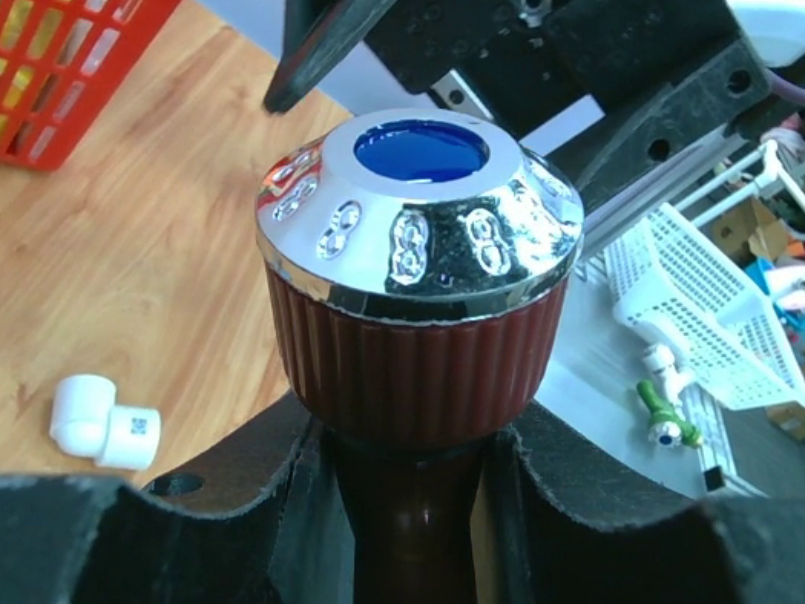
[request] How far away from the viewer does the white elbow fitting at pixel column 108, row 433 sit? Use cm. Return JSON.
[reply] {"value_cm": 38.3}
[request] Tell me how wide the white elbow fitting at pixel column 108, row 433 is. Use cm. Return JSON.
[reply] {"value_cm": 4.0}
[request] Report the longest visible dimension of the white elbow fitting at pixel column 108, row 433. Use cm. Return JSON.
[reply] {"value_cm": 6.3}
